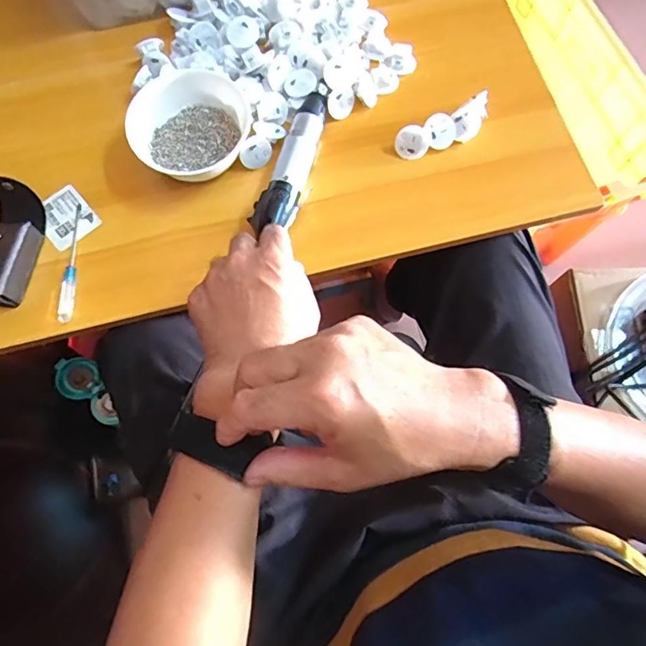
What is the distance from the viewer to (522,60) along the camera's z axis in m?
0.542

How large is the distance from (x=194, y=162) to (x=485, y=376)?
0.357 metres

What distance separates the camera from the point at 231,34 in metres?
0.506

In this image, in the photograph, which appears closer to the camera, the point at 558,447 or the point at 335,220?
the point at 558,447

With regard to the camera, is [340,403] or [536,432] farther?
[536,432]

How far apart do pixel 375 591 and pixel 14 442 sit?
1.437 feet

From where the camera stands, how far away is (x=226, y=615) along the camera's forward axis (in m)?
0.279

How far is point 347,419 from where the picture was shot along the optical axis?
246mm

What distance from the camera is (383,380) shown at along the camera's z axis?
25.7 cm

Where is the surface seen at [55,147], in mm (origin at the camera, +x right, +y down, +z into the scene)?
(-277, -181, 516)

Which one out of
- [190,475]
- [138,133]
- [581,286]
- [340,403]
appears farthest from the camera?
[581,286]

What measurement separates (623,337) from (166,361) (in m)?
0.563

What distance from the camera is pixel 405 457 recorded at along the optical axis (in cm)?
25.9

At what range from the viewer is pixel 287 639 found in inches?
14.92

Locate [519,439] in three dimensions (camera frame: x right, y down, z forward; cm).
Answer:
(10.7, 6.3, 27.4)

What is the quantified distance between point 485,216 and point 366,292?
0.427 metres

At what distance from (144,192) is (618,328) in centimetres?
59.8

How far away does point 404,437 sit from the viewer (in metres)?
0.255

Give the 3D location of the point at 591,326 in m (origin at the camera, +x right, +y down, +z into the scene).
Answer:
(0.351, 0.004, 0.657)

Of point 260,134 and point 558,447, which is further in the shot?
point 260,134

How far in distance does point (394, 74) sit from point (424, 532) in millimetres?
455

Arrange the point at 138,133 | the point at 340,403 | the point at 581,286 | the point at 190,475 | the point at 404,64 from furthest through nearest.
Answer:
the point at 581,286 > the point at 404,64 > the point at 138,133 > the point at 190,475 > the point at 340,403

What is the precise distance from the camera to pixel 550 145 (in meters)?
0.513
